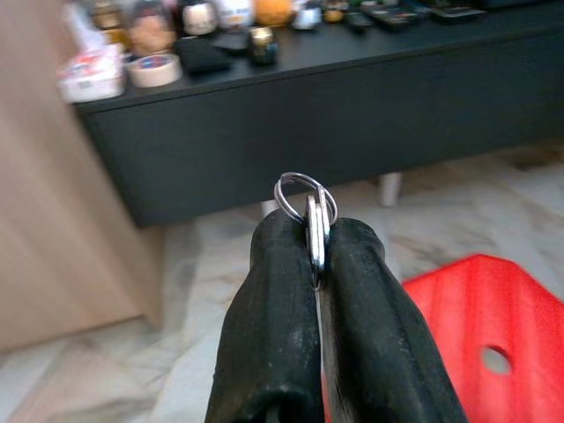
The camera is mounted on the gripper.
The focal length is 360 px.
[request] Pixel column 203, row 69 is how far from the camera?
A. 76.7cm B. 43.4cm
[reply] A. 76.7cm
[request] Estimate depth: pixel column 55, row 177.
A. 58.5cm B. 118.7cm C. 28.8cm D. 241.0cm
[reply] A. 58.5cm
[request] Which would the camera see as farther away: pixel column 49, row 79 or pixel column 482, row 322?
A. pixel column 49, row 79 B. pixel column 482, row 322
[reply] A. pixel column 49, row 79
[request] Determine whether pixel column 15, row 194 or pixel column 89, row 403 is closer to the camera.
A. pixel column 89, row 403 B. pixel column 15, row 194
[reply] B. pixel column 15, row 194
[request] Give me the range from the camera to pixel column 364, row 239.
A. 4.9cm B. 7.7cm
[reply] B. 7.7cm
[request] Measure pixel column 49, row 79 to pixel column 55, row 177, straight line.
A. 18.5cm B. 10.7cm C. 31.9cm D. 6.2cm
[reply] A. 18.5cm
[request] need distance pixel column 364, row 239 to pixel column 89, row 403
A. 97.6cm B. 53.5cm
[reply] A. 97.6cm
